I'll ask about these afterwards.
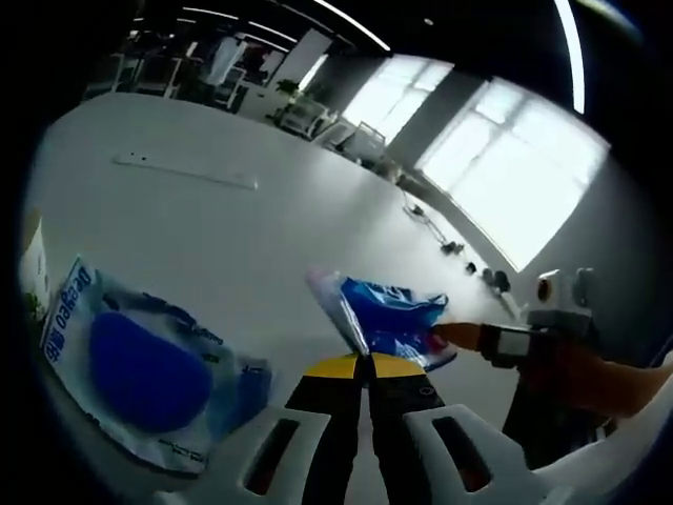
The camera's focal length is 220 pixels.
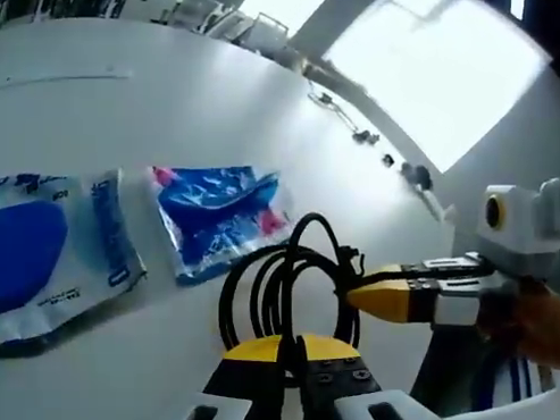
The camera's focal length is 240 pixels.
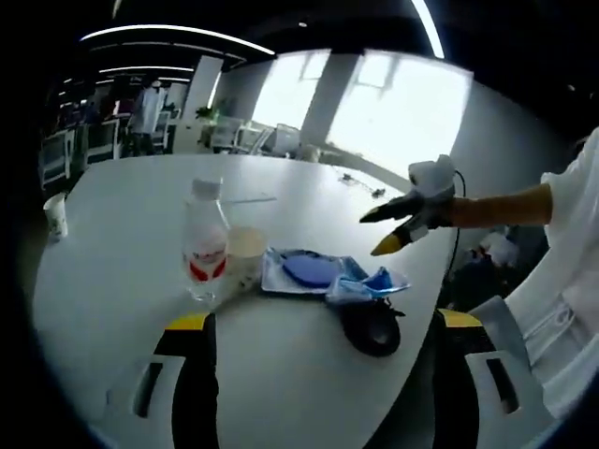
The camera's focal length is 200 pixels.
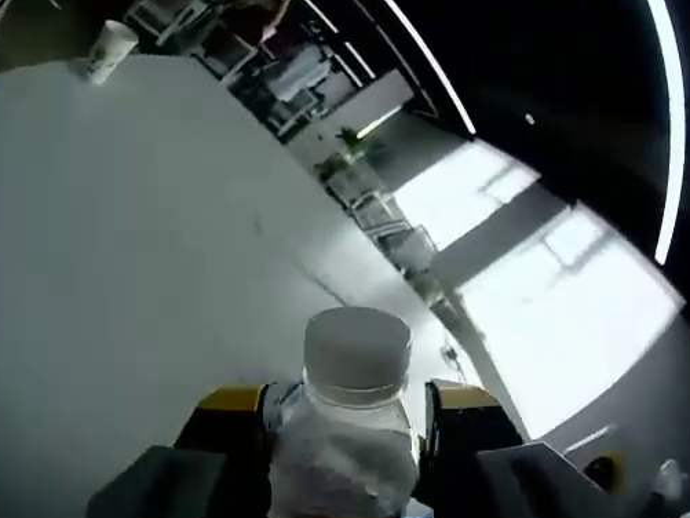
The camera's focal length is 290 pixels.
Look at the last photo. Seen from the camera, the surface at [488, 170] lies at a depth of 381.7 centimetres.
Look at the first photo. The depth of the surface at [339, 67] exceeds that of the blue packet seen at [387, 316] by 387.3 centimetres.
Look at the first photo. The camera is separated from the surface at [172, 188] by 23.0 centimetres.
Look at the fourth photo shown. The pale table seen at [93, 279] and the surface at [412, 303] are 117.4 centimetres apart.
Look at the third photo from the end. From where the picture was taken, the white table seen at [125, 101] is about 24.9 centimetres away.
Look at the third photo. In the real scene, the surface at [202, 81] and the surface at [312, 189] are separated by 572.9 centimetres, point to point.
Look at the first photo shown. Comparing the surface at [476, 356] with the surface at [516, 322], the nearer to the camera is the surface at [476, 356].
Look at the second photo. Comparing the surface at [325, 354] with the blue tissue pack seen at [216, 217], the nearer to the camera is the surface at [325, 354].
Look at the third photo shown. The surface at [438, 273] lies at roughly 56.9 centimetres from the camera.
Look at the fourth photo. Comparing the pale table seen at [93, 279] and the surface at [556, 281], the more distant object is the surface at [556, 281].
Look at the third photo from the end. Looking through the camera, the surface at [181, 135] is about 26.8 centimetres away.
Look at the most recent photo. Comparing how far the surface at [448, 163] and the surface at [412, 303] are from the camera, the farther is the surface at [448, 163].
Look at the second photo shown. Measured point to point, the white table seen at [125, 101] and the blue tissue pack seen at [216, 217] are 22.3 centimetres apart.
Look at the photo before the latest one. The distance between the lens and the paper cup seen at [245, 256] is 24.0 centimetres.
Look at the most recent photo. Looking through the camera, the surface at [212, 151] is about 47.9 centimetres away.
